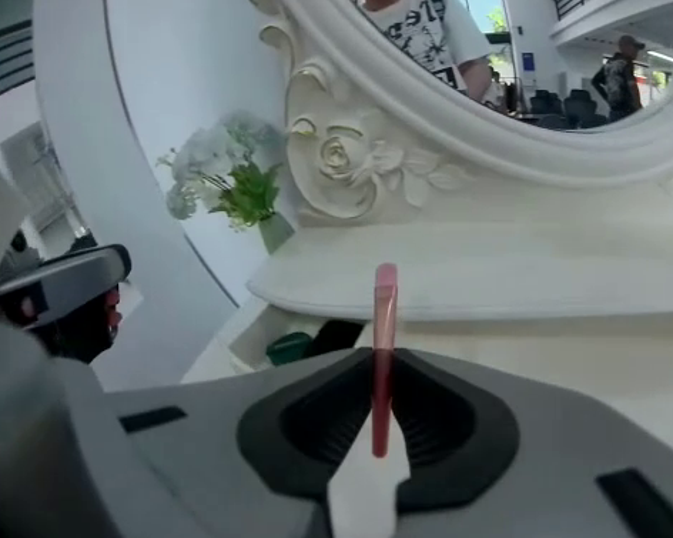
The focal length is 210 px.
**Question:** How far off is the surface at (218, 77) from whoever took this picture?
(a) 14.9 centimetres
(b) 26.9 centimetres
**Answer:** b

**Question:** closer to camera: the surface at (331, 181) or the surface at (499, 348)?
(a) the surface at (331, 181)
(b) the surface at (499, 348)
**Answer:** b

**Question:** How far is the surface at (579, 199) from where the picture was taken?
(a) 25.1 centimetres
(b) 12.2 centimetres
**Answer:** b

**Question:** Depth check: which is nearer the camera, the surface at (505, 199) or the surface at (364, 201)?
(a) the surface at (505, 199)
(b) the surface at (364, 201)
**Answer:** a

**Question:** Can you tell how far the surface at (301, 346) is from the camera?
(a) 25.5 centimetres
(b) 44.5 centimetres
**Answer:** a

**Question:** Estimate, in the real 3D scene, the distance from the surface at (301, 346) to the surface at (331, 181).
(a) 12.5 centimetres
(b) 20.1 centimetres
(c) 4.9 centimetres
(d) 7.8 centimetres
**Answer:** b

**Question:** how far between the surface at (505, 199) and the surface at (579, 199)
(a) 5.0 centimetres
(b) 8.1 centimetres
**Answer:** b

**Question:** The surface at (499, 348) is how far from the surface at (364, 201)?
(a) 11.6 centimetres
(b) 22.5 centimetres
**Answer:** b

